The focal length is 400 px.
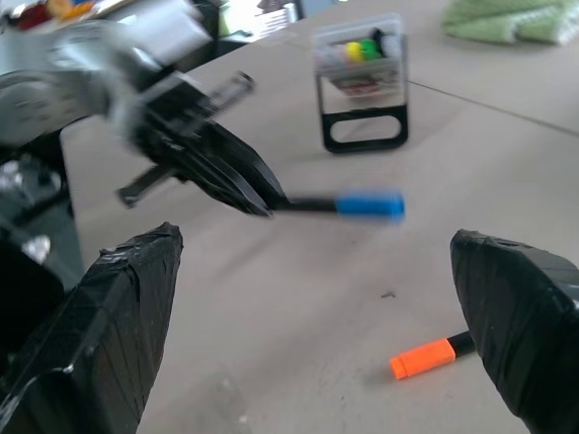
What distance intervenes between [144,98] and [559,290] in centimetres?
22.7

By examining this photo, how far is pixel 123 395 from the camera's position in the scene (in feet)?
0.214

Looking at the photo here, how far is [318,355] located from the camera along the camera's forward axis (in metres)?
0.224

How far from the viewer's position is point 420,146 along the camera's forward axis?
1.110 feet

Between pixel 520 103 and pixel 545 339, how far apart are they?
0.342 meters

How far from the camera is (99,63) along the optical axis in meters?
0.242

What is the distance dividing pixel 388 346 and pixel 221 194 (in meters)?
0.132

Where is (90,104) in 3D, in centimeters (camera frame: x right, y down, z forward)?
(-13.6, -7.7, 26.2)

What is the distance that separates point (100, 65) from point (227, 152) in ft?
0.325

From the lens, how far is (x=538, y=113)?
0.329 metres

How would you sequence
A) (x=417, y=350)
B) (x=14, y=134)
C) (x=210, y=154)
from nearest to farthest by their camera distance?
1. (x=417, y=350)
2. (x=210, y=154)
3. (x=14, y=134)

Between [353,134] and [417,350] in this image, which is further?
[353,134]

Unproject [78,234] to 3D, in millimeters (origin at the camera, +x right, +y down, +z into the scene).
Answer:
(-212, 17, 388)

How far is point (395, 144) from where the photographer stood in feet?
1.106

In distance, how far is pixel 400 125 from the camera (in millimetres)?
334

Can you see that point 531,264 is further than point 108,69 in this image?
No

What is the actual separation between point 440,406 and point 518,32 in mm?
400

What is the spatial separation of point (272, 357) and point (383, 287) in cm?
7.8

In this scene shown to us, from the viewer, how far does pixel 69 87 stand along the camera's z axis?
0.255 m

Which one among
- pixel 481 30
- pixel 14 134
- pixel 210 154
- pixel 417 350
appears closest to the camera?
pixel 417 350

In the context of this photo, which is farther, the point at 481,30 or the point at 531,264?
the point at 481,30

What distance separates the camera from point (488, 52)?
431 mm

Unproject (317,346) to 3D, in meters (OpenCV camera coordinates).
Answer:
(0.016, 0.074, 0.229)
